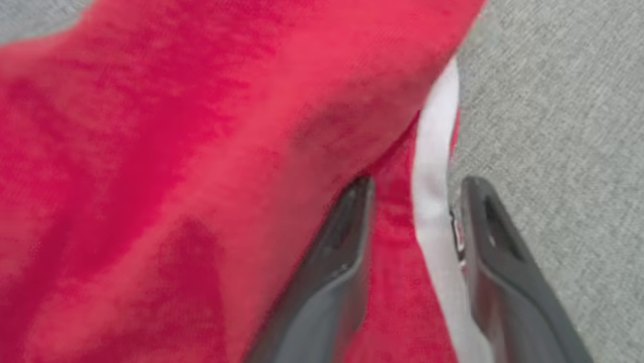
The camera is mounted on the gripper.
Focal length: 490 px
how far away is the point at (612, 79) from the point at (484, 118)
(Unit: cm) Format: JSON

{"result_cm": 4.9}

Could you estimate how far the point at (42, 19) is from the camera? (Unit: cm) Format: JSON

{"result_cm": 14.0}

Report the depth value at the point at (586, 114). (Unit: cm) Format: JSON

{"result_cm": 13.0}

